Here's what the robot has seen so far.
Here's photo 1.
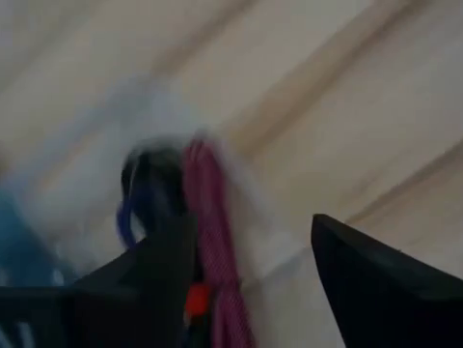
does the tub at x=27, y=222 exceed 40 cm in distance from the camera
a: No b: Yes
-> a: No
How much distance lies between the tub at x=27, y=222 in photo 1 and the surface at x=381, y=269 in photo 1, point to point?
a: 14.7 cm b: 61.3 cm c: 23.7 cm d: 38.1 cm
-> c: 23.7 cm
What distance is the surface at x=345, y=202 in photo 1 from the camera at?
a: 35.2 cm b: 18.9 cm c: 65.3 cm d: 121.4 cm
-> b: 18.9 cm
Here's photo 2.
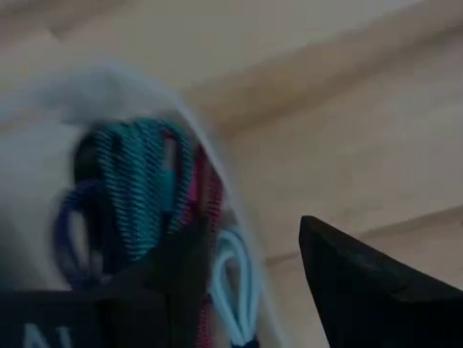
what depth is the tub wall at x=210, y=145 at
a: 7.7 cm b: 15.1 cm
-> b: 15.1 cm
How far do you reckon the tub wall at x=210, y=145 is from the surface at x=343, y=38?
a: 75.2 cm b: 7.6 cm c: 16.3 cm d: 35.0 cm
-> b: 7.6 cm
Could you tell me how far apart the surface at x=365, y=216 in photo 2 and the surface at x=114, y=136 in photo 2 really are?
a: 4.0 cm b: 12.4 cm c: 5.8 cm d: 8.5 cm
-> b: 12.4 cm
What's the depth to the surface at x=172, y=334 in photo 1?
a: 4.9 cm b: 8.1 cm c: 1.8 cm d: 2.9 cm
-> b: 8.1 cm
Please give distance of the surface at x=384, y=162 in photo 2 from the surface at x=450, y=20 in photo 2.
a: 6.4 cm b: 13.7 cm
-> a: 6.4 cm
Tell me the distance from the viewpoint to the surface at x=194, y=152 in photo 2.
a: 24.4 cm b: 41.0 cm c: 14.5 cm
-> c: 14.5 cm
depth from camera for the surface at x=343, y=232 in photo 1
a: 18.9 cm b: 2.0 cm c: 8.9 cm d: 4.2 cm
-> c: 8.9 cm
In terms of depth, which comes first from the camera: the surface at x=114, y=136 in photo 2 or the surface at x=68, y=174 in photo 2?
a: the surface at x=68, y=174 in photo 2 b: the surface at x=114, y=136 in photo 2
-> b: the surface at x=114, y=136 in photo 2
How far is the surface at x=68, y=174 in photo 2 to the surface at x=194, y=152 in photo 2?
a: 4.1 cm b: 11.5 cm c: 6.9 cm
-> c: 6.9 cm
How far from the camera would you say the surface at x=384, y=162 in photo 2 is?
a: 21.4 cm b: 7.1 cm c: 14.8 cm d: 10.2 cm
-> c: 14.8 cm
